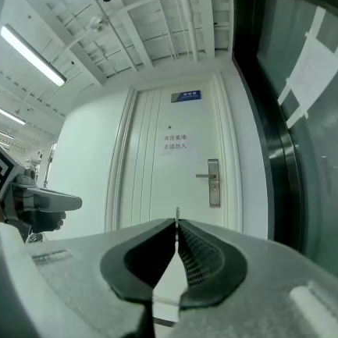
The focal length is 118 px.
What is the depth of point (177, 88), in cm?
112.9
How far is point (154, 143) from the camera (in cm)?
98.5
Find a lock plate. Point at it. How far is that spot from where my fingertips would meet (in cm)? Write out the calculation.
Where the fingertips would meet: at (170, 213), depth: about 10.7 cm
Lock plate: at (212, 181), depth: about 76.4 cm
Forward = object depth - fingertip depth = 76.4 - 10.7 = 65.7 cm
Right of the fingertips: about 24.0 cm
Down from the fingertips: about 10.5 cm
Distance = sqrt(forward^2 + right^2 + down^2) = sqrt(65.7^2 + 24.0^2 + 10.5^2) = 70.7 cm
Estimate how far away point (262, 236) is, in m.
0.552
